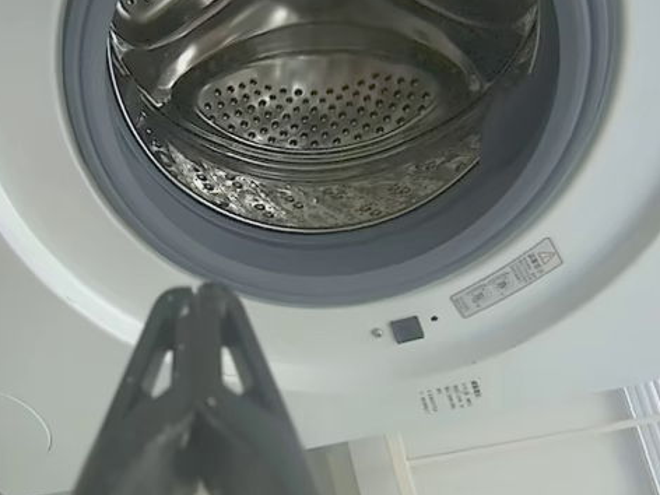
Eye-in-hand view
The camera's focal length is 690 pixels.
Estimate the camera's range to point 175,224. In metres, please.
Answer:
The estimated depth of point 175,224 from the camera is 0.512 m.
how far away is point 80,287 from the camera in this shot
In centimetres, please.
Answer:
In this image, the depth of point 80,287 is roughly 52.9 cm.
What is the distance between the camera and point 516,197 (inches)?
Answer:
The camera sees point 516,197 at a depth of 19.7 in.
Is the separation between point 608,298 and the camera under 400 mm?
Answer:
no
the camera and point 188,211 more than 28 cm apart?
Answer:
yes
